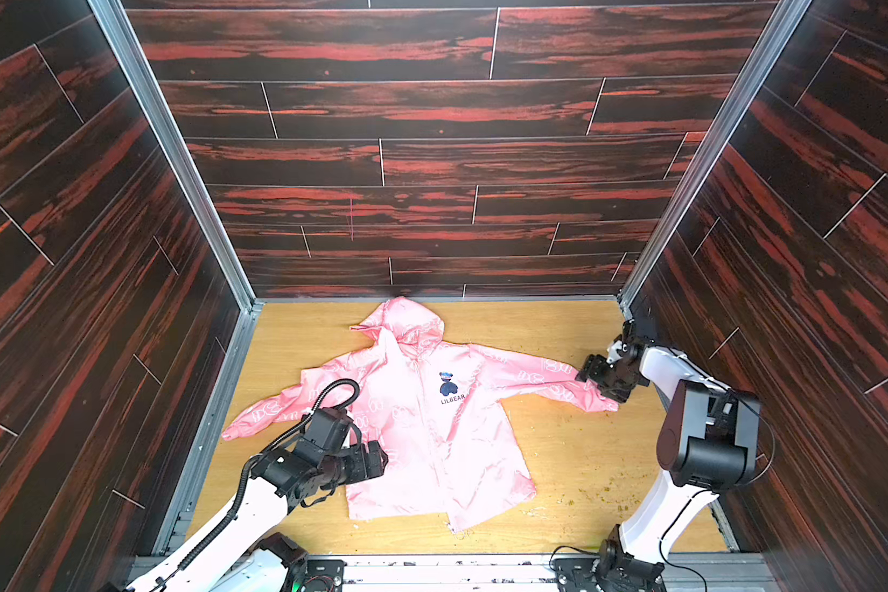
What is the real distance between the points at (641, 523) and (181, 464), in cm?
96.9
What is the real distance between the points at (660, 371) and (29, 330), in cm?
96.4
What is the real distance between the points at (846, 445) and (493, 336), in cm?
71.0
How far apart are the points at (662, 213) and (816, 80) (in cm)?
37.4
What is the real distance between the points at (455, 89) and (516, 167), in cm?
22.4
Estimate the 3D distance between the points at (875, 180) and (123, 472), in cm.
132.2
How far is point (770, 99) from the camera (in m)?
0.753
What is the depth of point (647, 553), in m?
0.628
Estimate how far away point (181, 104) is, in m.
0.820
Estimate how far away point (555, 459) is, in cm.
91.5
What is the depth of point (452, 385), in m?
1.021
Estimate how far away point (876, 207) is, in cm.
57.1
